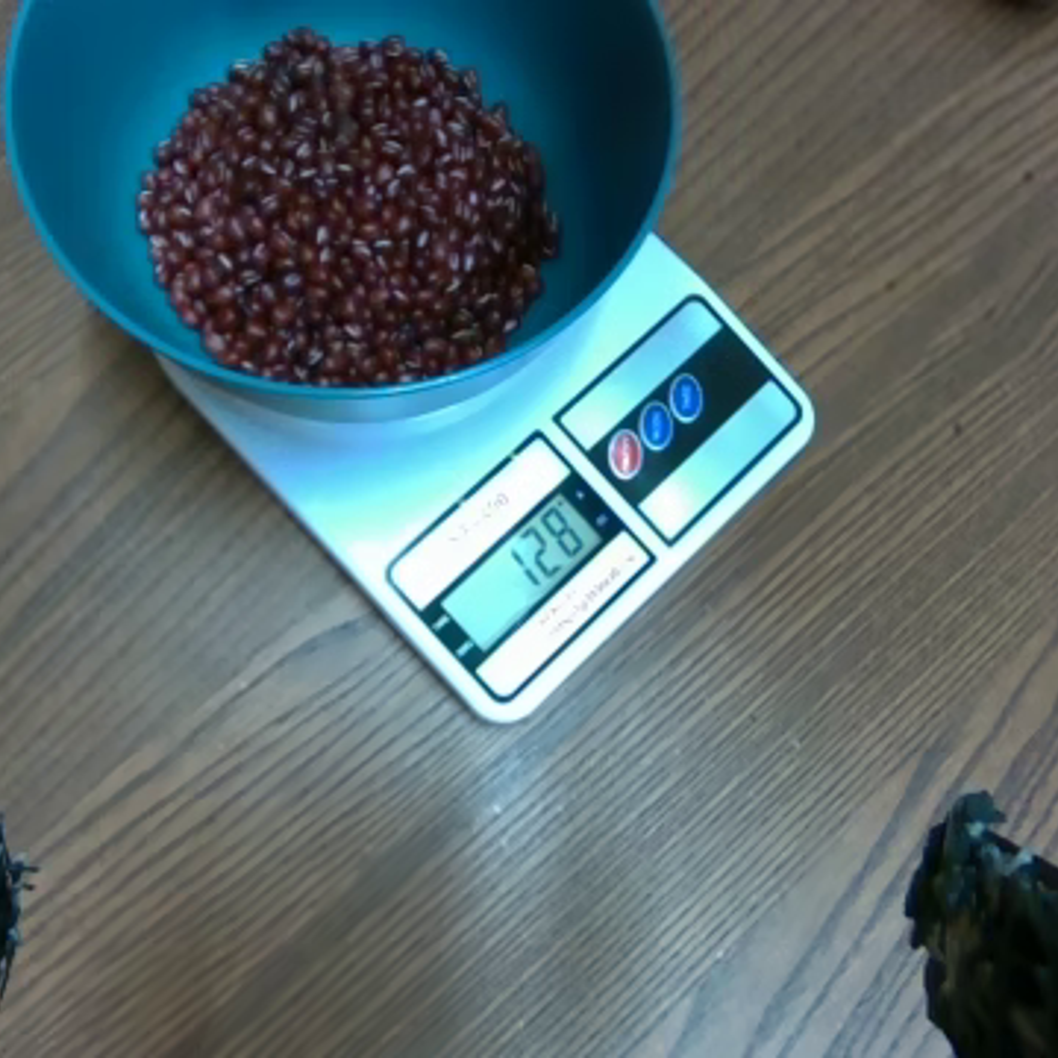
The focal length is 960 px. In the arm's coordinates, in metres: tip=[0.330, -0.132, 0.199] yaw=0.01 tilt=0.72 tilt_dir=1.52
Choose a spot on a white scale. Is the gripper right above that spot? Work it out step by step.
White scale: at (512, 512)
Where the gripper would land: (439, 818)
Gap right in the picture ≈ 0.021 m
Gap up in the picture ≈ 0.092 m
Picture right, in the arm's axes = (cos(yaw), sin(yaw)) = (cos(0.01), sin(0.01)) = (1.000, 0.010)
Picture up, in the arm's axes = (-sin(yaw), cos(yaw)) = (-0.010, 1.000)
Move = gap right × picture right + gap up × picture up = 0.021 × (1.000, 0.010) + 0.092 × (-0.010, 1.000) = (0.020, 0.092) m
New position = tip + move = (0.330, -0.132) + (0.020, 0.092) = (0.350, -0.040) m
Length of the move = √(0.020² + 0.092²) = 0.094 m
Lined up (within 0.02 m)? 0.094 ≥ 0.02, so no
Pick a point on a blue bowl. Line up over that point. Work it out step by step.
Blue bowl: at (113, 57)
Where the gripper would land: (439, 818)
Gap right in the picture ≈ -0.097 m
Gap up in the picture ≈ 0.206 m
Picture right, in the arm's axes = (cos(yaw), sin(yaw)) = (cos(0.01), sin(0.01)) = (1.000, 0.010)
Picture up, in the arm's axes = (-sin(yaw), cos(yaw)) = (-0.010, 1.000)
Move = gap right × picture right + gap up × picture up = -0.097 × (1.000, 0.010) + 0.206 × (-0.010, 1.000) = (-0.099, 0.205) m
New position = tip + move = (0.330, -0.132) + (-0.099, 0.205) = (0.231, 0.073) m
Length of the move = √((-0.099)² + 0.205²) = 0.228 m
Lined up before moving (within 0.02 m)? 0.228 ≥ 0.02, so no
